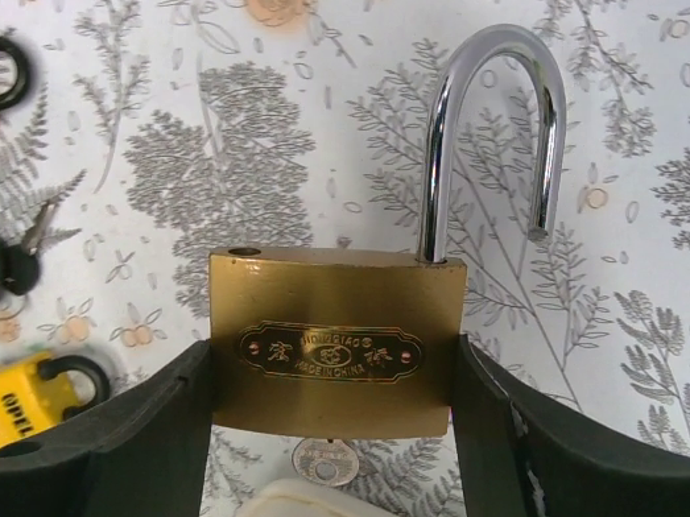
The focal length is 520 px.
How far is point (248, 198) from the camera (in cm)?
22.7
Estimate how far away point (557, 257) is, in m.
0.206
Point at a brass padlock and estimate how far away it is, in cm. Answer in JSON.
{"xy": [334, 342], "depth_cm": 13.2}
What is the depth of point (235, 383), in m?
0.138
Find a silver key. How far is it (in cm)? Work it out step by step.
Pixel: (34, 234)
Edges: (26, 252), (52, 200)
Size in pixels = sqrt((52 - 26)^2 + (252 - 200)^2) = 58 px
True size: about 2.9 cm
Distance from the camera = focal length * true size / size in pixels = 520 * 2.9 / 58 = 26.0 cm
